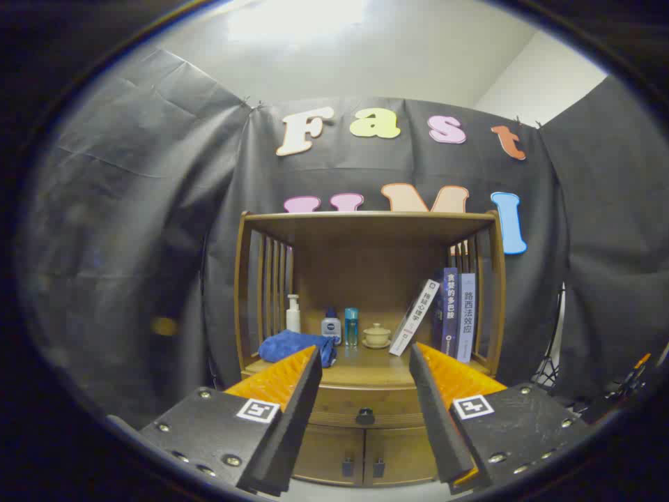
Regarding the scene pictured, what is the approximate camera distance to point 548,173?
2.534 feet

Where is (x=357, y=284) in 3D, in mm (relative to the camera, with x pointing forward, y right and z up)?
(746, 76, -125)

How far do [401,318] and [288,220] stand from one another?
507 millimetres

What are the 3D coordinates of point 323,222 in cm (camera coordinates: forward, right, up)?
(49.4, -2.4, 7.0)

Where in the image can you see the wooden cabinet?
(368, 328)

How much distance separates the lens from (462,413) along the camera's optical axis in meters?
0.051

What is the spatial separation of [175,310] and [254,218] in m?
0.520

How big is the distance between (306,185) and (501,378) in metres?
1.298

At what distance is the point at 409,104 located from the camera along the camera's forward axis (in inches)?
38.31

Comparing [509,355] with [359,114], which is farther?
[359,114]

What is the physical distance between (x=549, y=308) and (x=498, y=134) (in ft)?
3.633

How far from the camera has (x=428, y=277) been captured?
0.712 meters

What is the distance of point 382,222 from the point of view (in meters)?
0.482

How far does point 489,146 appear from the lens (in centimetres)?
85.1

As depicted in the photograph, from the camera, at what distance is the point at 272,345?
0.477m

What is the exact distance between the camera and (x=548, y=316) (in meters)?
0.671

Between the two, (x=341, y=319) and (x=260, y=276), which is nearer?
(x=260, y=276)

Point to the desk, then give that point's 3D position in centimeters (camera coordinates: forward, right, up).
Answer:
(368,369), at (44.9, 6.8, -30.6)
